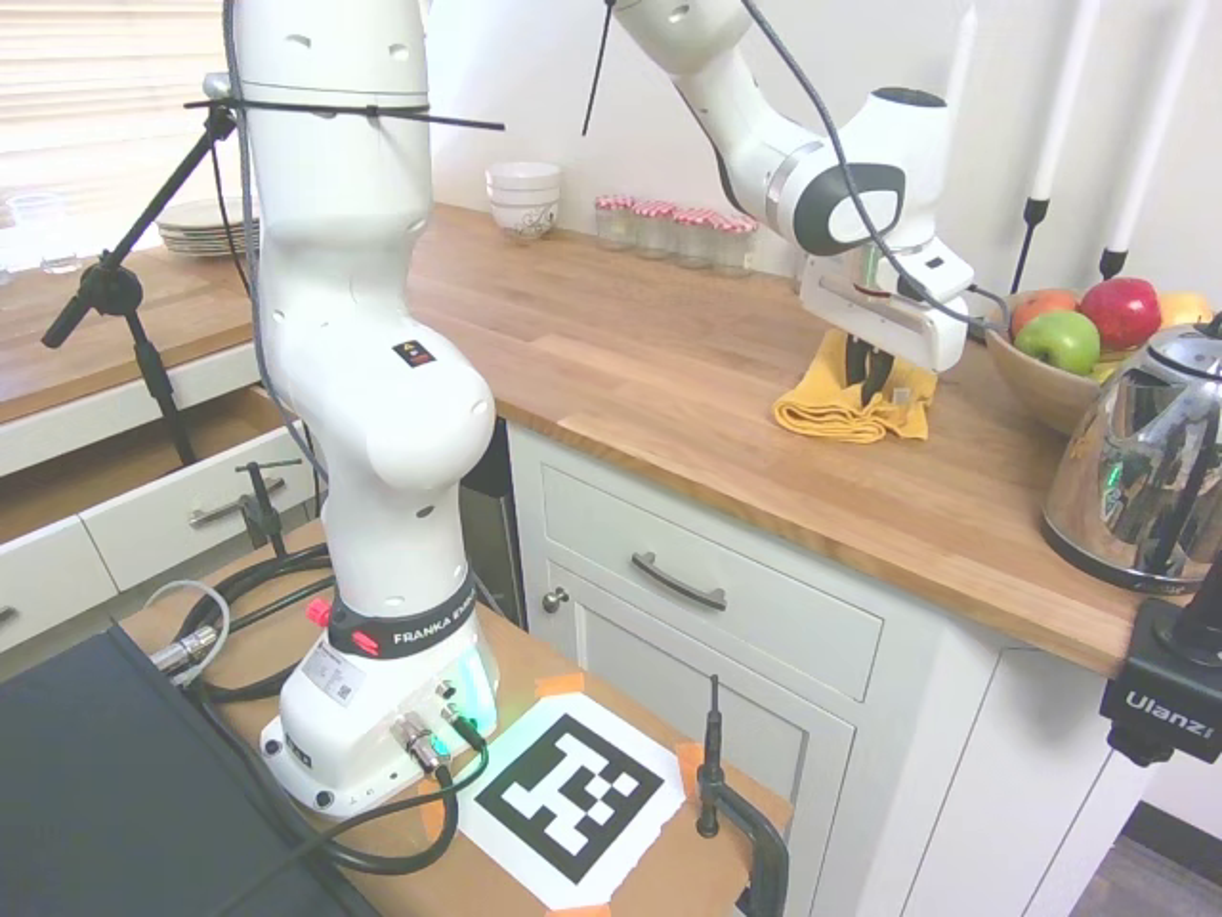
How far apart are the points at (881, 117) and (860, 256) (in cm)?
13.3
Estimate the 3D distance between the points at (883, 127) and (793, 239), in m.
0.118
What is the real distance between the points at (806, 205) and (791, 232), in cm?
2.9
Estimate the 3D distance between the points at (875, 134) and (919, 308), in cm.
17.2
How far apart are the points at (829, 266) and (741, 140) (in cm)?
17.8
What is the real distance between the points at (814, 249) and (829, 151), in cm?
8.2
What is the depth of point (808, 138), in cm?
68.7
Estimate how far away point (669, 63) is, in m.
0.561
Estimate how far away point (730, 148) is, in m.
0.721
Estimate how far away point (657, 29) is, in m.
0.527
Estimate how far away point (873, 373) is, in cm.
83.9
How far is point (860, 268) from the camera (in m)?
0.748
